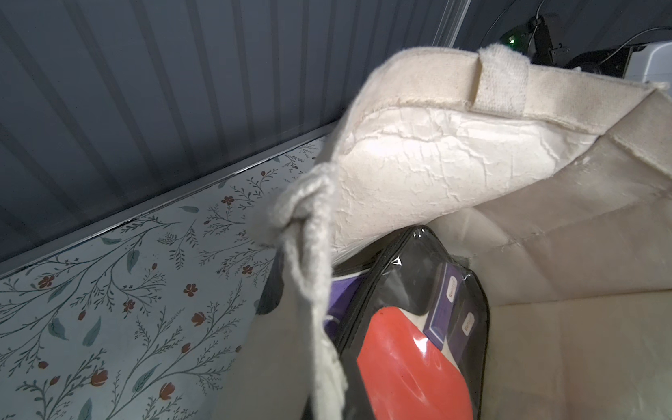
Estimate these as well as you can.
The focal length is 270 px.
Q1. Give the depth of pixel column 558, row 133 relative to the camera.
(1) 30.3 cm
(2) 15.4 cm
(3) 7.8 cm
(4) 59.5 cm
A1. 2

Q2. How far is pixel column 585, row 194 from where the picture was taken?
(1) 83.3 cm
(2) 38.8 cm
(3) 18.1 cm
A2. 3

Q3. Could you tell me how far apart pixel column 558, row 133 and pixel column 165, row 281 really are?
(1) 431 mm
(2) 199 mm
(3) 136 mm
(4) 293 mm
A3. 1

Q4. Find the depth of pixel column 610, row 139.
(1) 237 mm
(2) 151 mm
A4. 2

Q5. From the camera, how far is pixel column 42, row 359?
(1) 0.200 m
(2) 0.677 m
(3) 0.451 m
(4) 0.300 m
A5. 4

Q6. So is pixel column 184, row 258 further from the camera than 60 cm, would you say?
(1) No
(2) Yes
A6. 1

